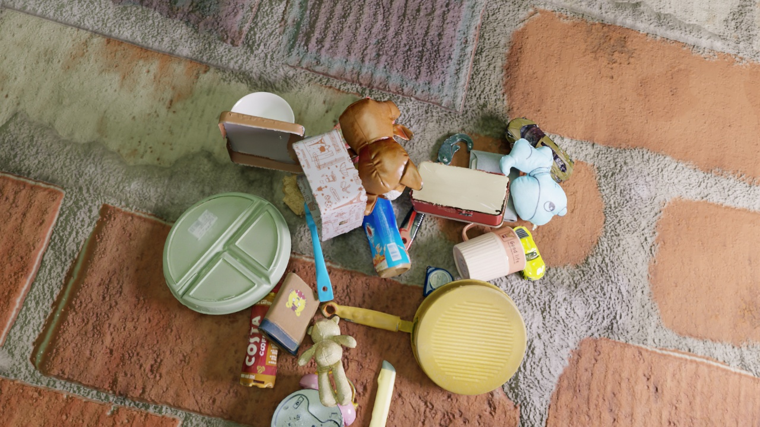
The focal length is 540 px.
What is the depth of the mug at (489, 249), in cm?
98.6
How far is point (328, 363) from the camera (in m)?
0.86
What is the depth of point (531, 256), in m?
1.00
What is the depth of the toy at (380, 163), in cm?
95.8
